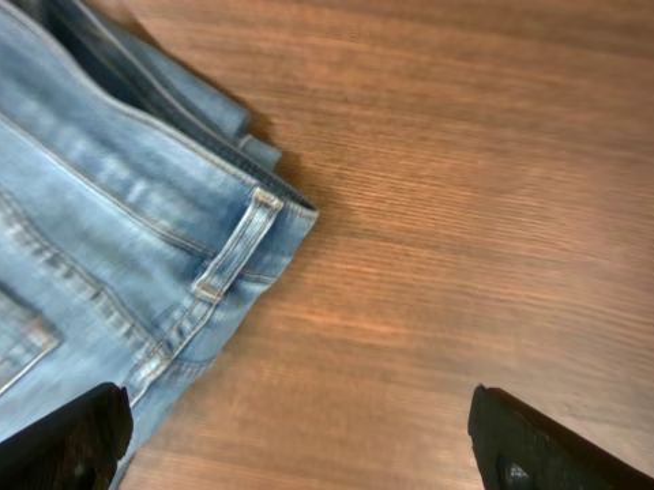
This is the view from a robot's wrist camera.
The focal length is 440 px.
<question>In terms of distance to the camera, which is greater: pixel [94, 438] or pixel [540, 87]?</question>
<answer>pixel [540, 87]</answer>
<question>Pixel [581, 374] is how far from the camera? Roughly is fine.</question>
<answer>0.23 m</answer>
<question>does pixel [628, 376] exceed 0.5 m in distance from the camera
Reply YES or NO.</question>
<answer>NO</answer>
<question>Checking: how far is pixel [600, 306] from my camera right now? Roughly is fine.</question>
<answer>0.22 m</answer>
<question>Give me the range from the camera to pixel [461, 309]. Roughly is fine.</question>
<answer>0.22 m</answer>
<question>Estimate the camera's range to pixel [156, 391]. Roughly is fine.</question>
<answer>0.21 m</answer>
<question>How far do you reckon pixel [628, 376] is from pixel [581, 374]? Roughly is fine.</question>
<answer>0.02 m</answer>
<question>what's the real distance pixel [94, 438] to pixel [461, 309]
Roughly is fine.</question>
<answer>0.18 m</answer>
